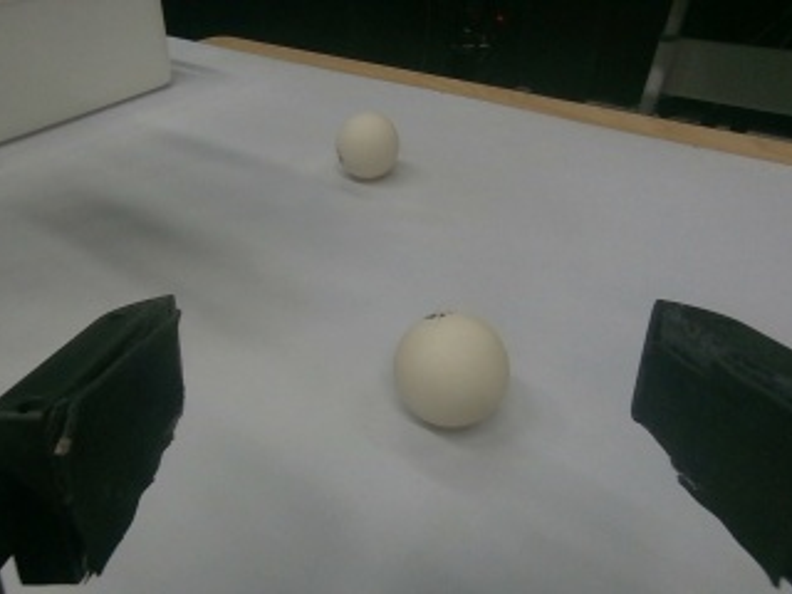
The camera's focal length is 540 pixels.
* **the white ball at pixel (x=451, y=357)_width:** 4 centimetres.
